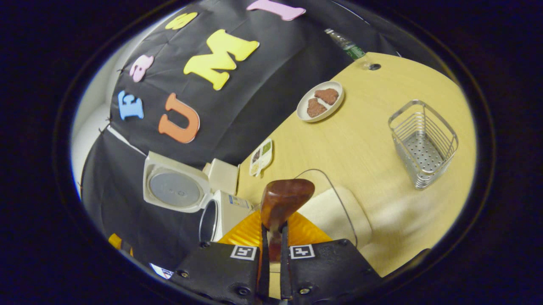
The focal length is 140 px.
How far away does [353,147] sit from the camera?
27.2 centimetres

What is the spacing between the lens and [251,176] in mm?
631

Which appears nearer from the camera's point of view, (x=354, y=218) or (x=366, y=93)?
(x=354, y=218)

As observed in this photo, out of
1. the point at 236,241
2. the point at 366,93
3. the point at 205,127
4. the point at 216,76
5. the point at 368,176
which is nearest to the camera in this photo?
the point at 236,241

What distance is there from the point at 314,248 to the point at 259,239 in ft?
0.132

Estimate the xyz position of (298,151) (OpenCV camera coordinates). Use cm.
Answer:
(8.4, -1.7, 44.3)

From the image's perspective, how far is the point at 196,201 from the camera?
1.387ft

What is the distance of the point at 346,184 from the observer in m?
0.244

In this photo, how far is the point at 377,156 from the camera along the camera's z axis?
0.211m

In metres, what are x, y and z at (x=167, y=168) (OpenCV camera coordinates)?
(-0.306, 0.044, 0.310)

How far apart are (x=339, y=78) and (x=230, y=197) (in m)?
0.633

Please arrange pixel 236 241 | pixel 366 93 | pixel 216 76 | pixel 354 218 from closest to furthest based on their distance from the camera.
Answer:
1. pixel 236 241
2. pixel 354 218
3. pixel 366 93
4. pixel 216 76

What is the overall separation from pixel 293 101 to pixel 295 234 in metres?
0.688

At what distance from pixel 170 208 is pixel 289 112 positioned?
2.441ft

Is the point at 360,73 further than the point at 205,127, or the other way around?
the point at 205,127

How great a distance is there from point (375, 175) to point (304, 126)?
0.335 metres

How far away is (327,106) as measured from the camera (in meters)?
0.411

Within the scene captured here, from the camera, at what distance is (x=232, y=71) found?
0.547m

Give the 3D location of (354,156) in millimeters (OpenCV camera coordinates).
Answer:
(178, 4, 260)

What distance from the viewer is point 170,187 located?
1.141 feet

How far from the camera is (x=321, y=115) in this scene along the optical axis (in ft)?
1.265

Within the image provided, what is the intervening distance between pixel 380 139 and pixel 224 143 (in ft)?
2.621
